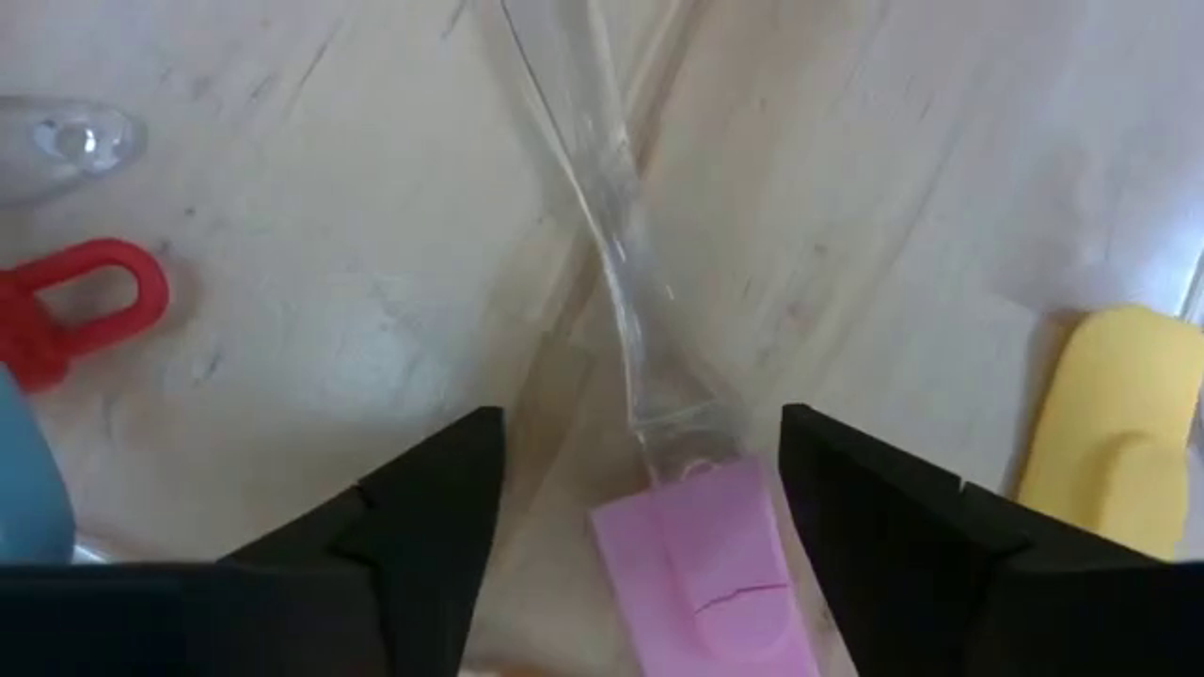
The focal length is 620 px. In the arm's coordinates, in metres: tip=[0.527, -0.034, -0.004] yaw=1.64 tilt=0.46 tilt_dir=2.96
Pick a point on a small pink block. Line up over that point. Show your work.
Small pink block: pixel (706, 566)
Going straight down, the gripper lands at: (648, 439)
Gap right in the picture ≈ 0.010 m
Gap up in the picture ≈ -0.024 m
Picture right, in the arm's axes = (cos(yaw), sin(yaw)) = (cos(1.64), sin(1.64)) = (-0.069, 0.998)
Picture up, in the arm's axes = (-sin(yaw), cos(yaw)) = (-0.998, -0.069)
Move = gap right × picture right + gap up × picture up = 0.010 × (-0.069, 0.998) + (-0.024) × (-0.998, -0.069) = (0.023, 0.012) m
Goal = tip + move = (0.527, -0.034) + (0.023, 0.012) = (0.550, -0.022) m
Length of the move = √(0.023² + 0.012²) = 0.026 m
Lined up before the move (within 0.02 m)? 0.026 ≥ 0.02, so no
